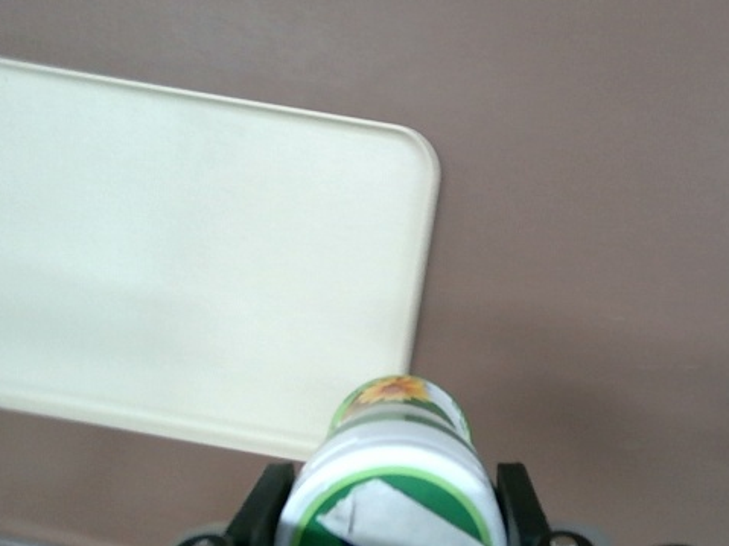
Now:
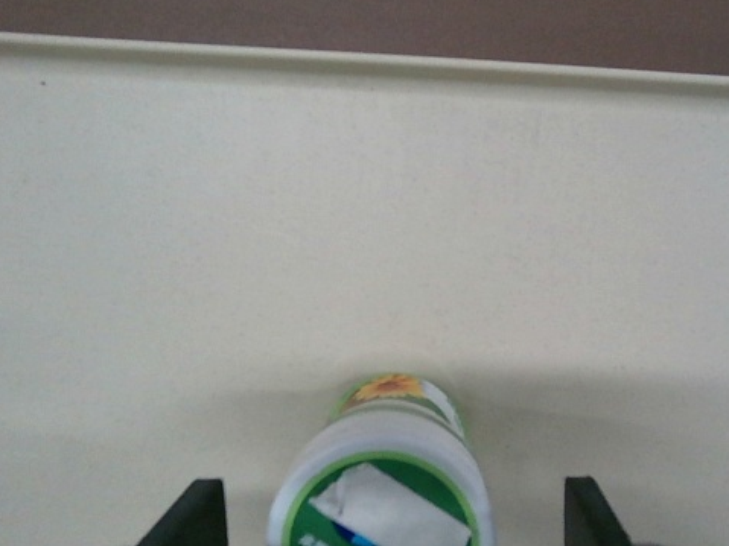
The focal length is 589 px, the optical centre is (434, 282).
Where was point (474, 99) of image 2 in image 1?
[214, 108]
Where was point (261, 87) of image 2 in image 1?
[109, 91]
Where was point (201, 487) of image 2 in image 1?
on the gripper
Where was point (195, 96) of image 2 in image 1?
[77, 92]
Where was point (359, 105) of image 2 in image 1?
[157, 106]
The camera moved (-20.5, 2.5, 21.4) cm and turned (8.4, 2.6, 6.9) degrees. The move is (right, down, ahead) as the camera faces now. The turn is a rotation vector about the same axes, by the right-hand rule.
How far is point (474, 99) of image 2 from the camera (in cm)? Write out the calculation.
Match in image 1: (214, 108)
Lens distortion: small
Without the rotation = (214, 108) rotated by (-8.4, -2.6, -6.9) degrees = (176, 225)
Disparity in x = 176 - 474 = -298 px
Pixels from centre = 176 - 434 = -258 px
Depth = (focal length * move right - pixels from centre * move ahead) / disparity = (589 * (-20.5) - (-258) * 21.4) / (-298) = (-12074.5 - (-5521.2)) / (-298) = -6553.3 / (-298) = 22.0 cm
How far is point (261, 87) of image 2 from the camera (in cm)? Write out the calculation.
Match in image 1: (109, 91)
Lens distortion: small
Without the rotation = (109, 91) rotated by (-8.4, -2.6, -6.9) degrees = (69, 220)
Disparity in x = 69 - 261 = -192 px
Pixels from centre = 69 - 434 = -365 px
Depth = (focal length * move right - pixels from centre * move ahead) / disparity = (589 * (-20.5) - (-365) * 21.4) / (-192) = (-12074.5 - (-7811)) / (-192) = -4263.5 / (-192) = 22.2 cm
